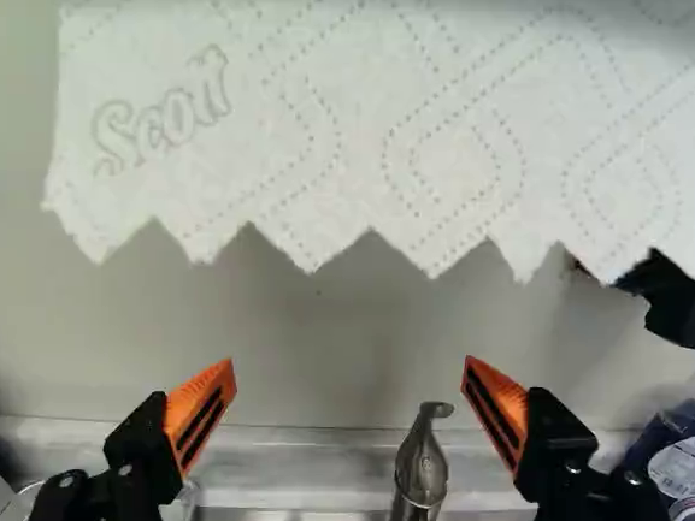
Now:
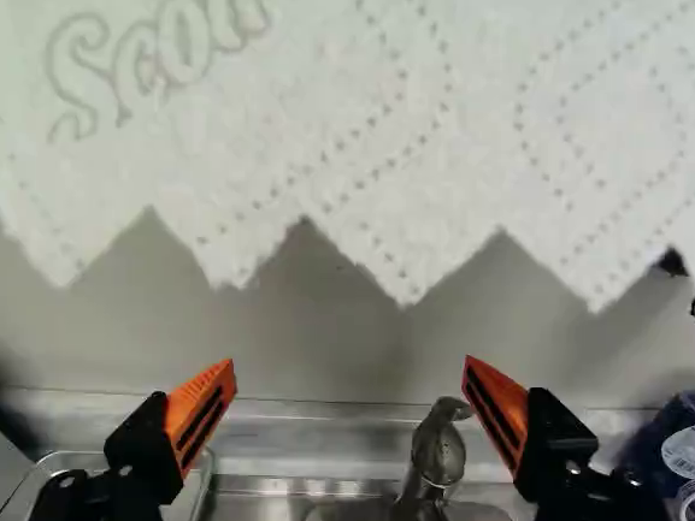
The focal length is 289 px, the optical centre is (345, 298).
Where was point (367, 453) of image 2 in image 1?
[353, 482]
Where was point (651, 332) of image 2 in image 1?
[621, 352]
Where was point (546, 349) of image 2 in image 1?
[523, 370]
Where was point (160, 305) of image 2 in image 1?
[154, 329]
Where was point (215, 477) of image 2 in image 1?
[199, 509]
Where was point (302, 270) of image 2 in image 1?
[289, 295]
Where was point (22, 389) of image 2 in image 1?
[11, 416]
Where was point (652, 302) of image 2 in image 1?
[617, 322]
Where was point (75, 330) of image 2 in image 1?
[69, 355]
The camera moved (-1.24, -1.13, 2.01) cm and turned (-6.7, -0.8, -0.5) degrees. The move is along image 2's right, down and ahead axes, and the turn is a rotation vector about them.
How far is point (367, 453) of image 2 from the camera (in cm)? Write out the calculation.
Same point in image 1: (353, 482)
Lens distortion: small
Corrected for the turn = (353, 482) rotated by (6.7, 0.8, 0.5) degrees = (355, 438)
Disparity in y = 438 - 453 = -15 px
Pixels from centre = 438 - 298 = 140 px
Depth = (focal length × move down - pixels from centre × move ahead) / disparity = (289 × (-1.13) - 140 × 2.01) / (-15) = (-326.57 - 281.4) / (-15) = -607.97 / (-15) = 40.5 cm
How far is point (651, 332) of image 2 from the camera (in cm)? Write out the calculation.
Same point in image 1: (621, 352)
Lens distortion: too large to triangulate
Depth ≈ 31.9 cm
